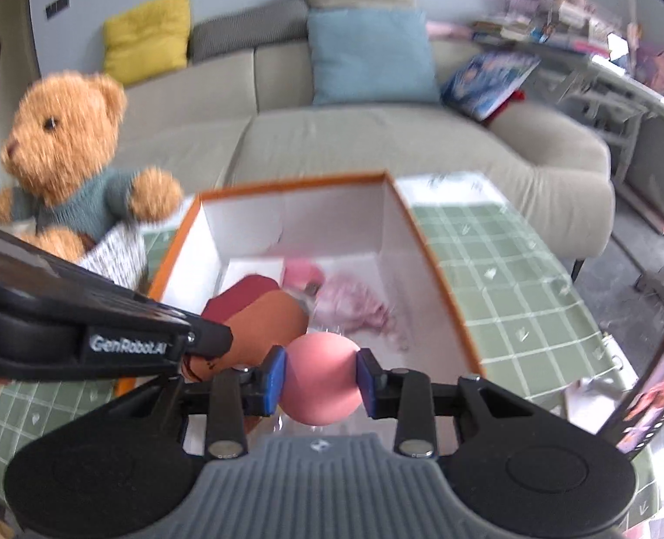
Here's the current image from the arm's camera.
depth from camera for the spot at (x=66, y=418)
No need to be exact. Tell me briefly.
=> Around 238 mm.
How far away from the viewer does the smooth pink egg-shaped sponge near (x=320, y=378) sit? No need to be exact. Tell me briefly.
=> Around 127 mm.
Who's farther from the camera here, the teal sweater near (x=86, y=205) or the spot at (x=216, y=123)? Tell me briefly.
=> The spot at (x=216, y=123), I'd say.
